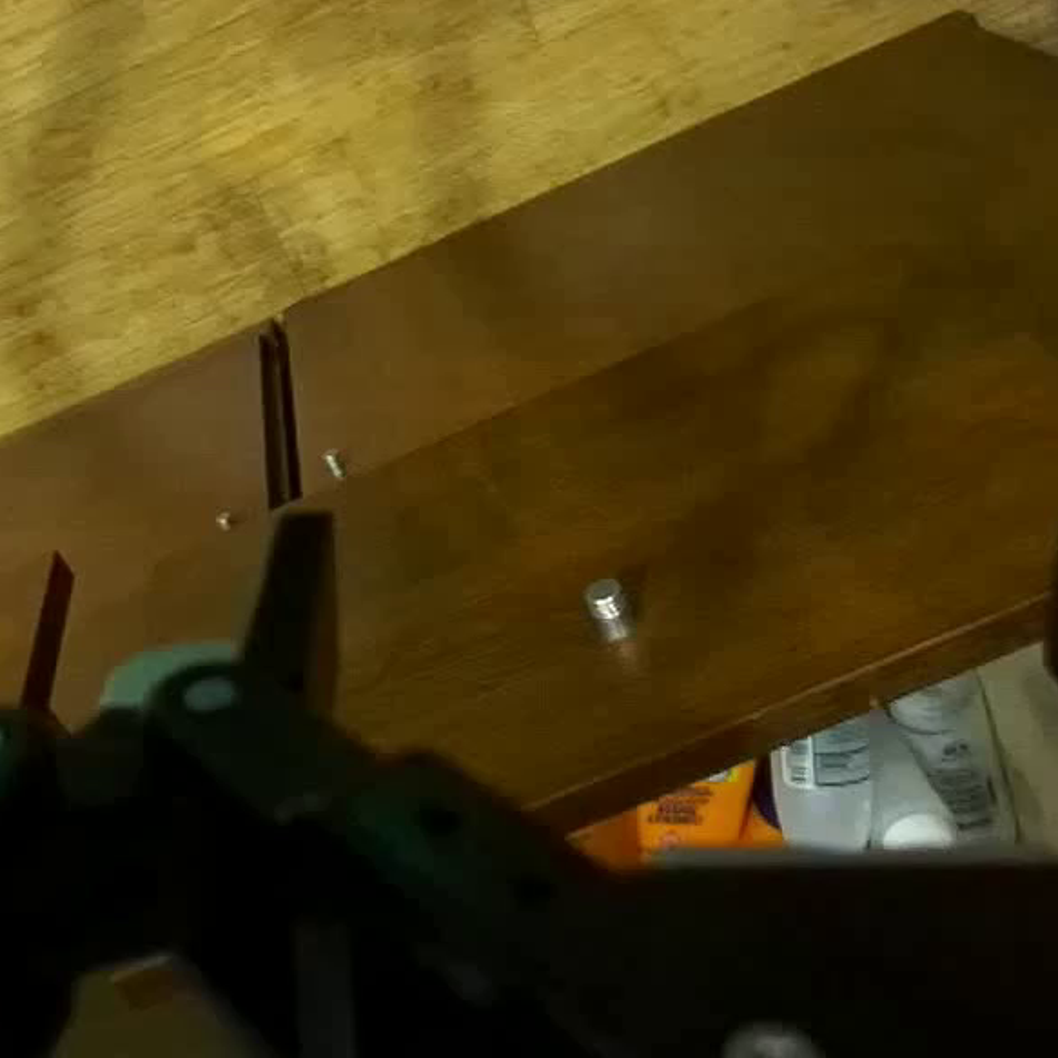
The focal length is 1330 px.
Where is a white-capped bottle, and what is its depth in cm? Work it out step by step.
Location: (833, 819)
Endpoints: (772, 783), (870, 783)
Span in pixels = 870 - 772 = 98 px
Physical span ~ 3.8 cm
Depth = focal length * physical span / span in pixels = 1330 * 3.8 / 98 = 51.6 cm
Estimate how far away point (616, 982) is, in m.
0.074
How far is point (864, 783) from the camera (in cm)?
53.1
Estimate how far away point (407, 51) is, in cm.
120.6
